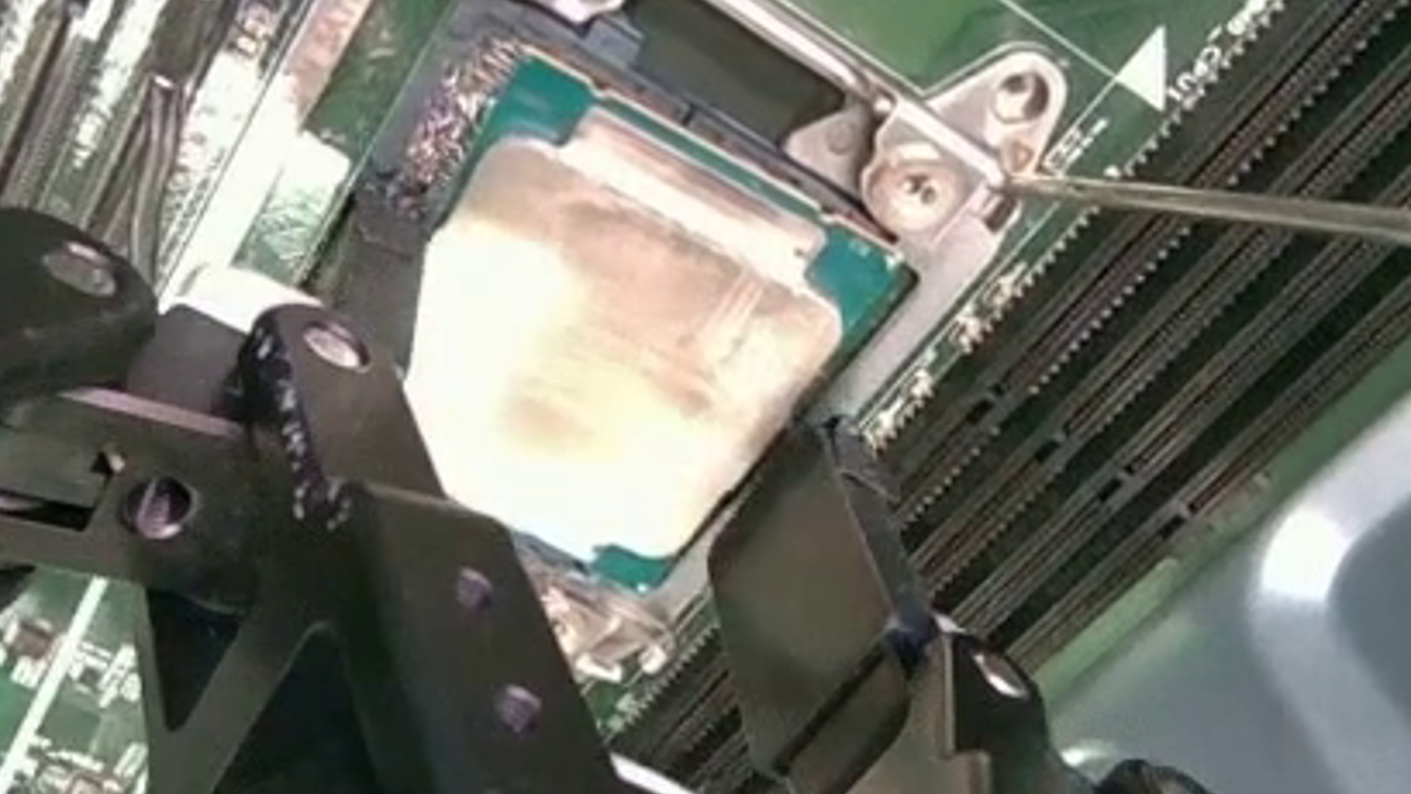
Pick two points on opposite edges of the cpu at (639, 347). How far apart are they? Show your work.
Actual span ≈ 4.5 cm
Edges: (431, 238), (782, 423)
Span in pixels = sqrt((782 - 431)^2 + (423 - 238)^2) = 397 px
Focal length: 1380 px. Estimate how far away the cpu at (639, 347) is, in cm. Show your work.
Distance = focal length * actual span / span in pixels = 1380 * 4.5 / 397 = 15.6 cm
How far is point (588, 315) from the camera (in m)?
0.147
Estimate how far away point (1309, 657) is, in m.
0.157
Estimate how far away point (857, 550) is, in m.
0.131
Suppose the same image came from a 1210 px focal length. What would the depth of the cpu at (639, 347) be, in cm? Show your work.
Distance = focal length * actual span / span in pixels = 1210 * 4.5 / 397 = 13.7 cm
